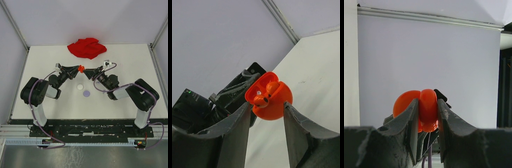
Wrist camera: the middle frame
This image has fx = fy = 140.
1. Please estimate the fingertips' distance from the case at pixel (x=274, y=106). Use cm.
0.9 cm.
